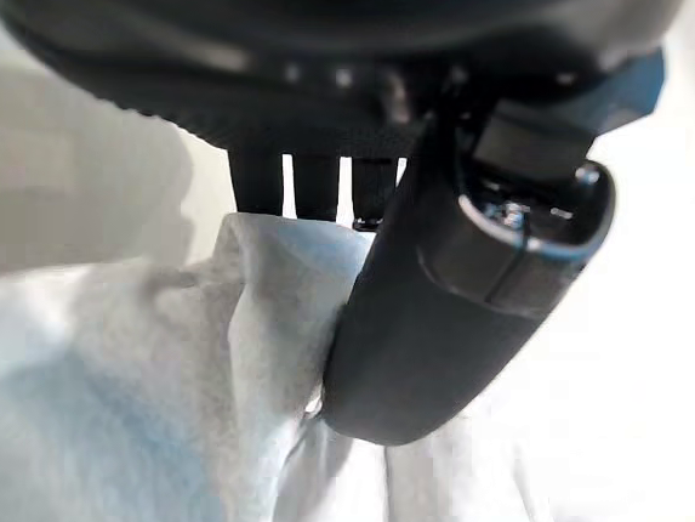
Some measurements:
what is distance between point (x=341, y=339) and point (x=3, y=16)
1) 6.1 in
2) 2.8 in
2
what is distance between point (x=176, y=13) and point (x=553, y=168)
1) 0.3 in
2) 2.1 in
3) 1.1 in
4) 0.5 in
2
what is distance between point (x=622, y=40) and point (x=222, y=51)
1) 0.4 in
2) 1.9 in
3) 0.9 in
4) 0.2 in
2
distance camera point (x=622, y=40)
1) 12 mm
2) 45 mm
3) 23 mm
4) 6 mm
2
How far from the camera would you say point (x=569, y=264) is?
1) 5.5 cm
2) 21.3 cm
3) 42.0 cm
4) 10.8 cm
1
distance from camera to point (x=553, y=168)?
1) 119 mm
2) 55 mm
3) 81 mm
2
